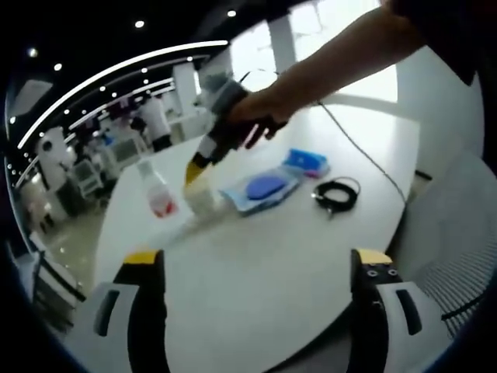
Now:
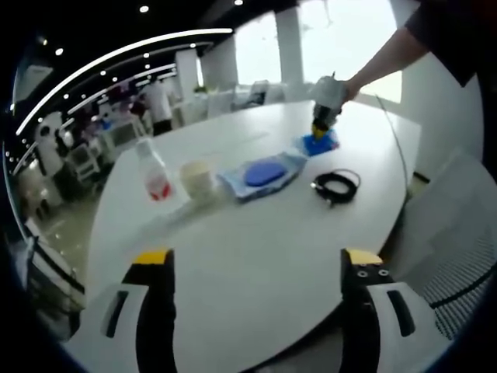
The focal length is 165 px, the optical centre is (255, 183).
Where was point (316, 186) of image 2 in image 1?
[316, 196]
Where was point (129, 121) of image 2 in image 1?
[130, 137]
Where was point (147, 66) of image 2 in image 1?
[145, 81]
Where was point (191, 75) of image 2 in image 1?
[189, 89]
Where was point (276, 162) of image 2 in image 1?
[276, 175]
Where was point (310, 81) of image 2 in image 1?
hidden
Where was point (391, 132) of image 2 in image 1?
[390, 133]
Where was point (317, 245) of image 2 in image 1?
[319, 254]
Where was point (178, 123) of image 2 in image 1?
[179, 138]
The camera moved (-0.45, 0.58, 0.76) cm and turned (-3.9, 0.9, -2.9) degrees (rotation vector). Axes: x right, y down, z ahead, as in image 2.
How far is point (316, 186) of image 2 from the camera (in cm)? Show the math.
Match in image 1: (316, 196)
Lens distortion: small
Corrected for the turn = (316, 196) rotated by (3.9, -0.9, 2.9) degrees = (312, 188)
Shift in x = 312 − 316 = -4 px, too small to triangulate
Depth ≈ 35.6 cm
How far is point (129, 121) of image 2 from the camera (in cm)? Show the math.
Match in image 1: (130, 137)
Lens distortion: too large to triangulate
Depth ≈ 155.8 cm
